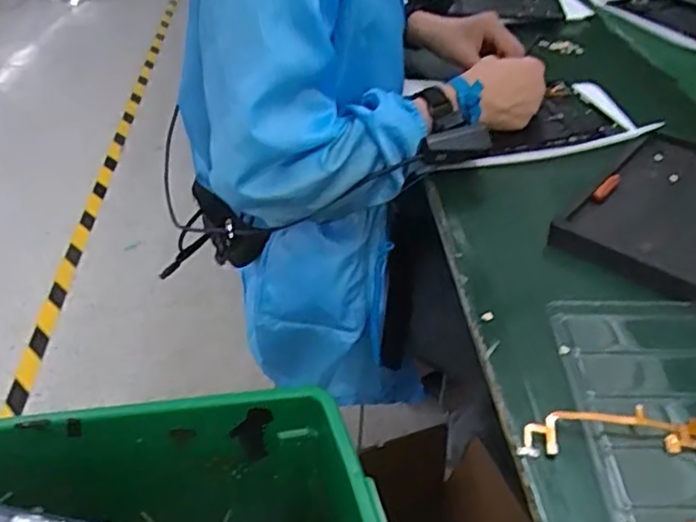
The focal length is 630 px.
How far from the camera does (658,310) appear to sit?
513mm

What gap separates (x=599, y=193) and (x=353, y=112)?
265 mm

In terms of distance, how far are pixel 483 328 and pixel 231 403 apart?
10.34 inches

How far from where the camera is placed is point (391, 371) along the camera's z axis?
2.814 feet

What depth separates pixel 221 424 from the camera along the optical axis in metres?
0.627

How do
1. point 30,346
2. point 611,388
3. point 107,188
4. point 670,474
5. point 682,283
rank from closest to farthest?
point 670,474, point 611,388, point 682,283, point 30,346, point 107,188

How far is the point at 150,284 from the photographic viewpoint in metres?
1.674

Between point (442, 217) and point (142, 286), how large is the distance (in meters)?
1.220

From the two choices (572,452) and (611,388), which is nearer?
(572,452)

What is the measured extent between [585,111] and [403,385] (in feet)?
1.452

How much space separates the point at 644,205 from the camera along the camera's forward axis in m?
0.625

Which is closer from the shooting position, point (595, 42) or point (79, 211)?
point (595, 42)

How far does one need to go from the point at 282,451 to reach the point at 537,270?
32.9cm

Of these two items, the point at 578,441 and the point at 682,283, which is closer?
the point at 578,441

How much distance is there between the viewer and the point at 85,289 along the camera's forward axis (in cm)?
171.5

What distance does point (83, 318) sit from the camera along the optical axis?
159.8 centimetres

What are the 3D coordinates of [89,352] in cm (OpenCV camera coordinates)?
(-61.0, 21.5, 150.9)

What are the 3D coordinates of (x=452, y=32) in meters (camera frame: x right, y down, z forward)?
(0.141, -0.308, 0.847)

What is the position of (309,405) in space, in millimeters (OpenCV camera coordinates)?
(-38, 143, 628)

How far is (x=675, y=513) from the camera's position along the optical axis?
1.247 ft

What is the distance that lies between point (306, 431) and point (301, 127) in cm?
30.6

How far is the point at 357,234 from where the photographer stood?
2.583ft

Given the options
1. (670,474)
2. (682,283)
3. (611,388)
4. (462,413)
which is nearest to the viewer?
(670,474)
